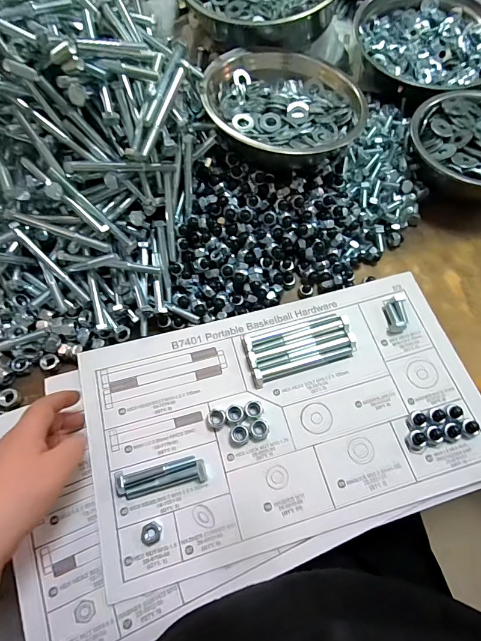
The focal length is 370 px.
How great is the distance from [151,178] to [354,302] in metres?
0.26

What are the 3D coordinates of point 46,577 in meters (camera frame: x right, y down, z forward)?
(-0.158, 0.210, 0.304)

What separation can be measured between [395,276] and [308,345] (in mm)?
136

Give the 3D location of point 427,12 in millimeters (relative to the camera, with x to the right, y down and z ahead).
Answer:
(300, -495, 597)

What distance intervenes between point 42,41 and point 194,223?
20.2cm

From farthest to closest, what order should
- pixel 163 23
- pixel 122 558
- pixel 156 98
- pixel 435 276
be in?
1. pixel 163 23
2. pixel 435 276
3. pixel 156 98
4. pixel 122 558

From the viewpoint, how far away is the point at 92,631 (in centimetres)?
29.1

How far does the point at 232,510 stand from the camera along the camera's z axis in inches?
12.95

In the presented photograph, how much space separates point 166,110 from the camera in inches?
14.92

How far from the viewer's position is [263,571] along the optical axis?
12.30 inches

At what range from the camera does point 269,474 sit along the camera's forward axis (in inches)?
13.47

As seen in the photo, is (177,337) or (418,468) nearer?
(418,468)

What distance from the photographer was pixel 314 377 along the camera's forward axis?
381 mm

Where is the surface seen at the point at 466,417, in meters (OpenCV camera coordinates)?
(0.218, 0.094, 0.349)

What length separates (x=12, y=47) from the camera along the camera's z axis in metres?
0.33

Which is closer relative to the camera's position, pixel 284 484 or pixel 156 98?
pixel 284 484

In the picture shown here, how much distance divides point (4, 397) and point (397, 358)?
40.7cm

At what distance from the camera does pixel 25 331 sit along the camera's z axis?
401 millimetres

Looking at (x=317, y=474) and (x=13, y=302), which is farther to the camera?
(x=13, y=302)

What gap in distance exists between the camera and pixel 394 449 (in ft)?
1.14

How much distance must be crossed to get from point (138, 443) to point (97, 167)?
0.898 feet

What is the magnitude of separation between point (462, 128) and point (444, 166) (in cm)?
7.0

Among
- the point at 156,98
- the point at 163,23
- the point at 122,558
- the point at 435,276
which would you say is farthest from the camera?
the point at 163,23
